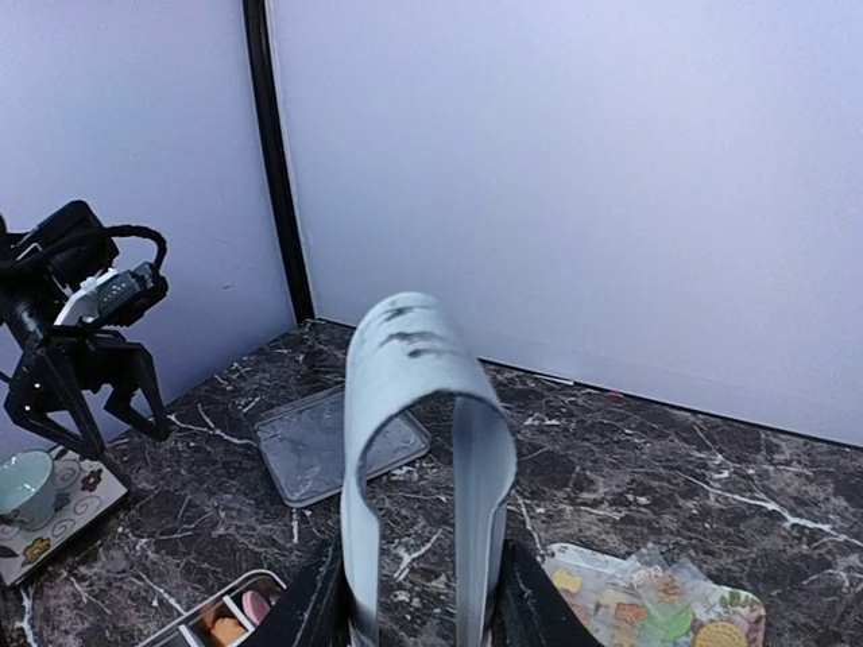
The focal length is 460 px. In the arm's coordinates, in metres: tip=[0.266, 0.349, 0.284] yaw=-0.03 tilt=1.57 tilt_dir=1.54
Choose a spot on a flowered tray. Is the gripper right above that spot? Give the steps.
Flowered tray: pixel (726, 619)
Where the gripper would land: below the image
Offset right in the image ≈ 0.228 m
Offset up in the image ≈ 0.075 m
Image right, in the arm's axes = (cos(yaw), sin(yaw)) = (cos(-0.03), sin(-0.03)) = (1.000, -0.030)
Image up, in the arm's axes = (-sin(yaw), cos(yaw)) = (0.030, 1.000)
Move = offset right × image right + offset up × image up = 0.228 × (1.000, -0.030) + 0.075 × (0.030, 1.000) = (0.230, 0.068) m
Goal = tip + move = (0.266, 0.349) + (0.230, 0.068) = (0.496, 0.417) m
Distance to move = √(0.230² + 0.068²) = 0.240 m
Lined up (within 0.02 m)? 0.240 ≥ 0.02, so no
